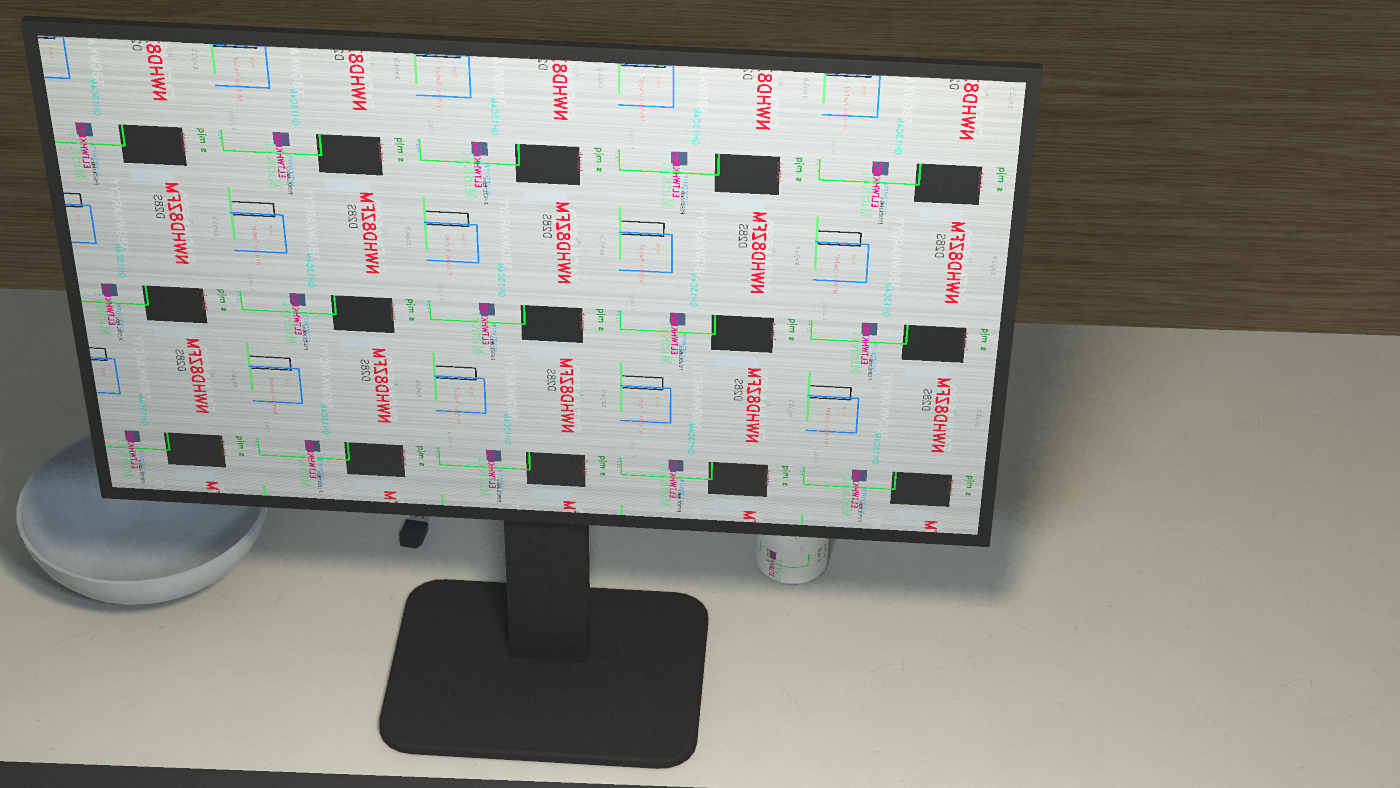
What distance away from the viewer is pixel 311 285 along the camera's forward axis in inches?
64.60

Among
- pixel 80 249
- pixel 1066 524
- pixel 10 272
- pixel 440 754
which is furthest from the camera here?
pixel 10 272

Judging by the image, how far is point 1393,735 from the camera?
1814 millimetres

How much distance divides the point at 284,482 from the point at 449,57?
36.0cm

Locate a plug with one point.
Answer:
(414,531)

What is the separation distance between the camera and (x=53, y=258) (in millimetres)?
3559

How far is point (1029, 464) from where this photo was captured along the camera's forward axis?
6.684 feet

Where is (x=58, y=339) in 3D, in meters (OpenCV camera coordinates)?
(-0.527, -0.045, 2.145)

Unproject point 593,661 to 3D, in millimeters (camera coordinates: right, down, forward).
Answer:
(-75, 189, 1846)

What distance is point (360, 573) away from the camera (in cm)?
192.9

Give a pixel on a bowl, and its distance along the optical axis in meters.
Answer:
[126,534], 1.953 meters

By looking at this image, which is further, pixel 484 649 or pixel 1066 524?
pixel 1066 524

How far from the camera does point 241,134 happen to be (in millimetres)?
1573

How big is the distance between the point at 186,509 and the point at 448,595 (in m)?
0.227

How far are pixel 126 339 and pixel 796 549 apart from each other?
51.3 centimetres

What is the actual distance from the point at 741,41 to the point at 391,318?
2442 mm

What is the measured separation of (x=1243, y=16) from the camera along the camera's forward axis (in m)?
4.111

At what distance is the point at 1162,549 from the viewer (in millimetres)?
1962

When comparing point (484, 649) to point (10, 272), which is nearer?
point (484, 649)
